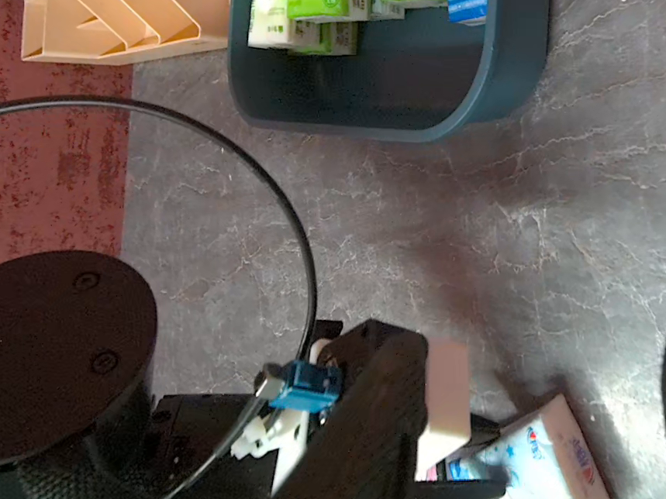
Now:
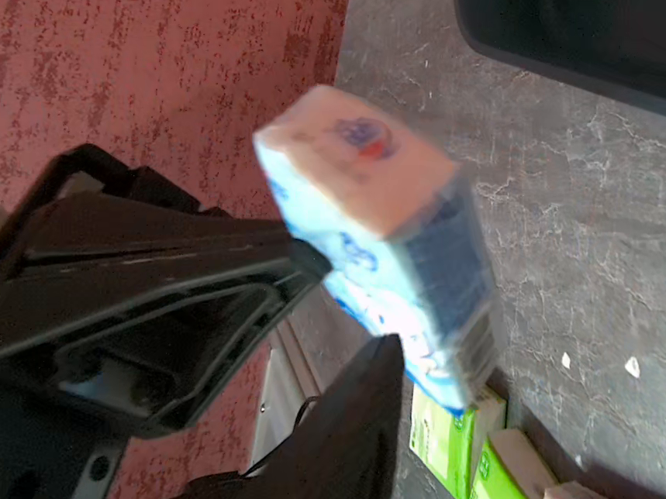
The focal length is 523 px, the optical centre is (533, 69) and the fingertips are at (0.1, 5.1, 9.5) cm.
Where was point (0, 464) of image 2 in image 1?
out of view
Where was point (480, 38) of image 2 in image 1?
[262, 116]
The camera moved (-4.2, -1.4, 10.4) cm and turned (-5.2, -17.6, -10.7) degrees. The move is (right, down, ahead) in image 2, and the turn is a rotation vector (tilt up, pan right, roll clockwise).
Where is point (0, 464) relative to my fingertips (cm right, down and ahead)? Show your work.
Same point in image 1: out of view, so can't triangulate
Depth by eye ≈ 13.2 cm
Right of the camera ≈ -13.5 cm
Down from the camera ≈ 9.4 cm
Offset = (right, down, depth) − fingertips = (-13.5, 9.4, 13.2) − (0.1, 5.1, 9.5) = (-13.6, 4.3, 3.7) cm
Would the fingertips close on that exact spot? no
